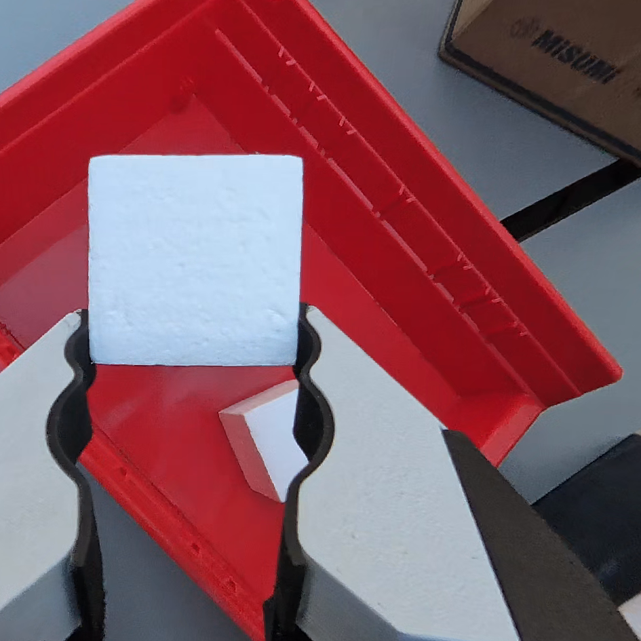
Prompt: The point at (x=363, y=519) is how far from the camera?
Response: 3.1 inches

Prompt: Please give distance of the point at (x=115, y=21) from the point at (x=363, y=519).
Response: 9.2 inches

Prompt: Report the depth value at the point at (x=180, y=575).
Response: 11.3 inches

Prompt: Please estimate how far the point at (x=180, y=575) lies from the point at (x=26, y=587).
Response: 10.2 inches

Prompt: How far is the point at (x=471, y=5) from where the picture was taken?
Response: 16.4 inches

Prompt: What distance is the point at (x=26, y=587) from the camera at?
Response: 2.3 inches

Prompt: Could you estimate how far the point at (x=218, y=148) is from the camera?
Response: 13.6 inches

